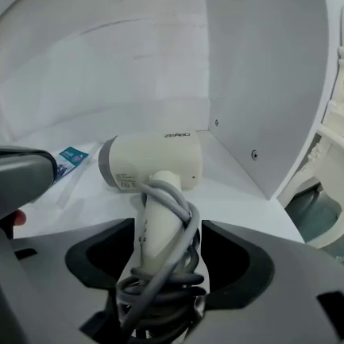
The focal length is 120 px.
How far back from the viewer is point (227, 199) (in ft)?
0.50

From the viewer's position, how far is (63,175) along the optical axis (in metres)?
0.19

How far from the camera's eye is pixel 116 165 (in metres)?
0.11

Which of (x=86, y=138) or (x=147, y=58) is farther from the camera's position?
(x=86, y=138)

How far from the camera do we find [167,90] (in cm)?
24.1

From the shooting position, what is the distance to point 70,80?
7.41 inches

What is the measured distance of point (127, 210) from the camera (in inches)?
5.84

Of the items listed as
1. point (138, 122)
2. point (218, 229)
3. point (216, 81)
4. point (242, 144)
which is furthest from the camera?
point (138, 122)

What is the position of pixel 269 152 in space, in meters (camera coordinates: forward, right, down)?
(0.127, 0.124, -0.023)

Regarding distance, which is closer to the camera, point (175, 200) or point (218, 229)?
point (218, 229)

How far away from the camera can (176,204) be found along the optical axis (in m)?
0.09

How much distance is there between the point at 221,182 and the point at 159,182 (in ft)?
0.37

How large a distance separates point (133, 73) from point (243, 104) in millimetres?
235

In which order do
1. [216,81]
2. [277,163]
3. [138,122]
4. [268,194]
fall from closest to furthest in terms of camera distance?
[277,163]
[268,194]
[216,81]
[138,122]

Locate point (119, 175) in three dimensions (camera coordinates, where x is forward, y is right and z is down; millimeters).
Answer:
(117, -54, 4)

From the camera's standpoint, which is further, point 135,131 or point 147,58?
point 135,131

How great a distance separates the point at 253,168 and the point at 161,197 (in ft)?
0.50

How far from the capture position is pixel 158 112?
0.877 feet

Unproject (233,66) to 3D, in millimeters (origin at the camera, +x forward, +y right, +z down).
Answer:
(140, 101, -167)

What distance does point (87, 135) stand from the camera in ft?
0.92

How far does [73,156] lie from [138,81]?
226mm

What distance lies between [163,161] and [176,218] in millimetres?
58

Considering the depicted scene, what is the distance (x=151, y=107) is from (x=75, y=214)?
0.26 meters
